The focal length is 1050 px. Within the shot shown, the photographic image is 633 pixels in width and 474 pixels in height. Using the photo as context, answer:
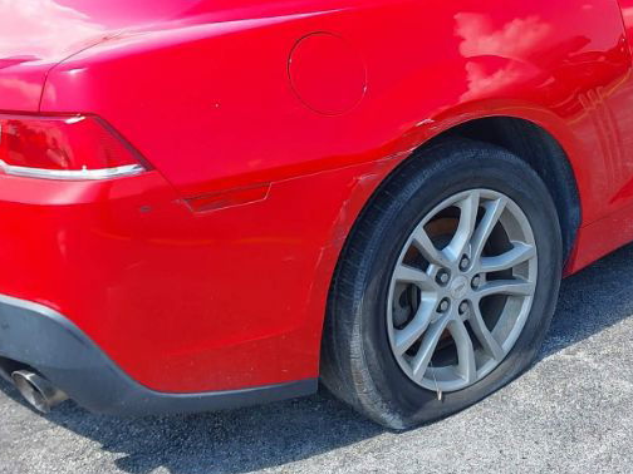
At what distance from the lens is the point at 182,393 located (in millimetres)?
2458

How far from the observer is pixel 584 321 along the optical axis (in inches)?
130

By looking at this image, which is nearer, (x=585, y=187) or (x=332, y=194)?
(x=332, y=194)

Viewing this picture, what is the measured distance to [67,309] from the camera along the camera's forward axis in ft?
7.52

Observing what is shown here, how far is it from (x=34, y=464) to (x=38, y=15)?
3.81ft

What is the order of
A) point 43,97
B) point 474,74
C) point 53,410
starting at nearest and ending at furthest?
point 43,97
point 474,74
point 53,410

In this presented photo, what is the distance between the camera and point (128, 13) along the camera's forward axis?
2.55 m

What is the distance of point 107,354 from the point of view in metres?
2.33

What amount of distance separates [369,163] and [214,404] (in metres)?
0.67

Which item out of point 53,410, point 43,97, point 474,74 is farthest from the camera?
point 53,410

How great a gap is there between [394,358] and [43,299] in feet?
2.89

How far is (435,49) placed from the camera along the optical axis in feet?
8.43

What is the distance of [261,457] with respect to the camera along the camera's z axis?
2790 millimetres

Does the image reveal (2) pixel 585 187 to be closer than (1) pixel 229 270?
No

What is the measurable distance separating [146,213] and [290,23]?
560 mm

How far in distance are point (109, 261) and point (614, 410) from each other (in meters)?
1.43

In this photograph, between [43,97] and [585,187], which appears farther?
[585,187]

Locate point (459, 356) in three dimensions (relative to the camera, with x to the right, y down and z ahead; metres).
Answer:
(0.39, 0.33, 2.86)

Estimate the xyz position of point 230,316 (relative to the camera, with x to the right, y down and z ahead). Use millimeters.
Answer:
(-193, 180, 2423)

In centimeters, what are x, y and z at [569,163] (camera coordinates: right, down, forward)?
(72, -21, 294)

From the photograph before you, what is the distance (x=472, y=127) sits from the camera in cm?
282

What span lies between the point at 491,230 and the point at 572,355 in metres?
0.55

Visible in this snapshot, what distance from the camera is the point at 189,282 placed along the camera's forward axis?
233cm
